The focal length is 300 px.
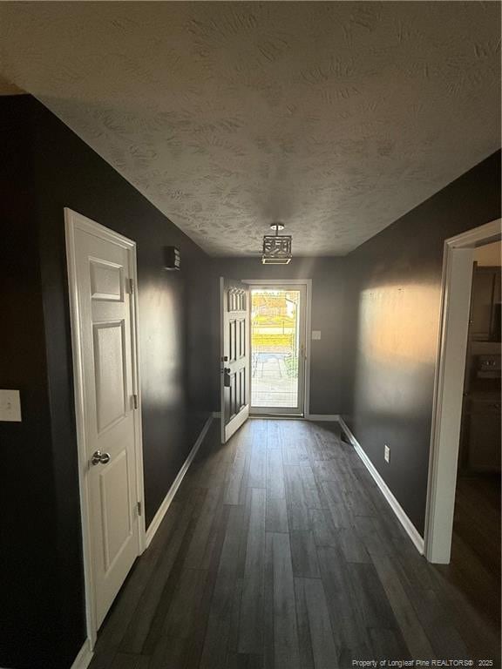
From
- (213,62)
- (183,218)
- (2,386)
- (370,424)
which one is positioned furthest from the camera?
(370,424)

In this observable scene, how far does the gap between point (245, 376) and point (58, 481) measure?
3.07 meters

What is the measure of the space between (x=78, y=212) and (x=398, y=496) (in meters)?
2.83

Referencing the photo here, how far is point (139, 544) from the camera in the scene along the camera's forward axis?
1.94 meters

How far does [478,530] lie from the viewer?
2.19m

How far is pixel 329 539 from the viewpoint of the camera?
2.08 m

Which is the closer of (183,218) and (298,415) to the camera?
(183,218)

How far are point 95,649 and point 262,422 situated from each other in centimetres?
301

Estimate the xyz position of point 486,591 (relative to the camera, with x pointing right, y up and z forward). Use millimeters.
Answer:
(1356, -1481, 1713)

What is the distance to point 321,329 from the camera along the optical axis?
4.26 meters

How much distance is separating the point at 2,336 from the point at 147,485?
4.69ft

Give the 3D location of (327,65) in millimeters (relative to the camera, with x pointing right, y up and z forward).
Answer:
(229, 809, 896)

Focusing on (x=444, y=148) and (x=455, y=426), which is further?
(x=455, y=426)

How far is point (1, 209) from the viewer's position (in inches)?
42.3

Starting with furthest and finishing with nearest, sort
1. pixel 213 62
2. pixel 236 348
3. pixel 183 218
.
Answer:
1. pixel 236 348
2. pixel 183 218
3. pixel 213 62

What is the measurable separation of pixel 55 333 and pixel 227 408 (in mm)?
2571

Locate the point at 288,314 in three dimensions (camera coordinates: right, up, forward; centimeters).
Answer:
(58, 32, 458)

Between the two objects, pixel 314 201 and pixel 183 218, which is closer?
pixel 314 201

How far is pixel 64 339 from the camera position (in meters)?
1.22

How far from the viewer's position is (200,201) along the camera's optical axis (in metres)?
2.03

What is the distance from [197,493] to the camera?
262cm

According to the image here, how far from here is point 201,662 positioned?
1364mm

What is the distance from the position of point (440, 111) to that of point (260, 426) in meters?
3.72
